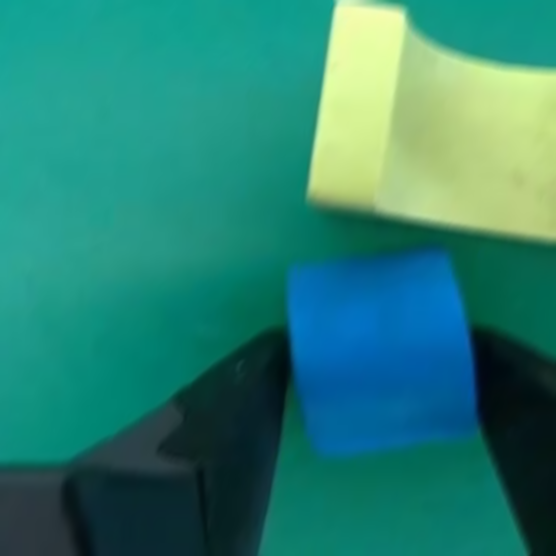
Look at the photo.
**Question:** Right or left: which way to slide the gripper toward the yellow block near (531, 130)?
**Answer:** Right

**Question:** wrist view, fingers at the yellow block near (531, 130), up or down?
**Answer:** Up

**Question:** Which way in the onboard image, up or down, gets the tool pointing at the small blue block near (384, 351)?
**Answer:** Up

